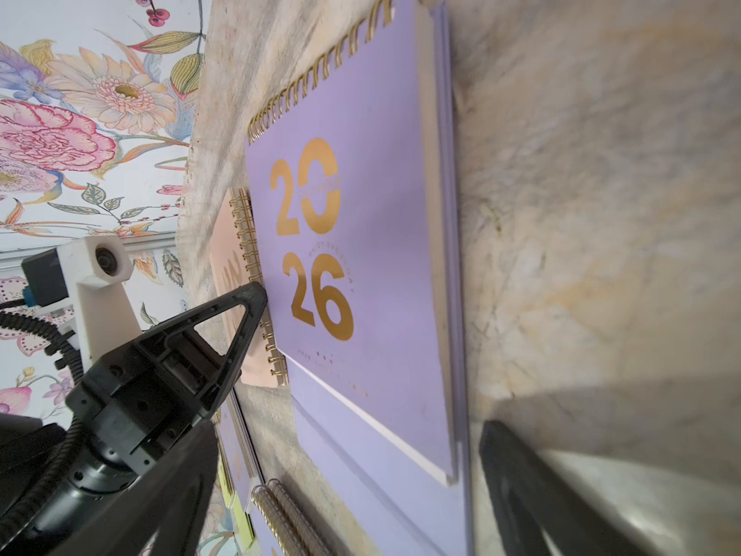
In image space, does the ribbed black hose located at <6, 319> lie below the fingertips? no
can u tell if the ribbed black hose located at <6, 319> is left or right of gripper left
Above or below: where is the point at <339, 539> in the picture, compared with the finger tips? below
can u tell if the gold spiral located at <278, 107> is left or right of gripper left
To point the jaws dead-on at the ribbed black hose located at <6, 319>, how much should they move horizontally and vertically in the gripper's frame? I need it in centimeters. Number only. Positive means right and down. (-21.6, 2.6)
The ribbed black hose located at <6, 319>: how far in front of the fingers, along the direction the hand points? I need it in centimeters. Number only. 9.4
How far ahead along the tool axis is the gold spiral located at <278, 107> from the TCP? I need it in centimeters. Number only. 11.2
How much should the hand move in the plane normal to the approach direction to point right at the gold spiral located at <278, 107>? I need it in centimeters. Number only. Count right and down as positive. (-3.9, -8.5)
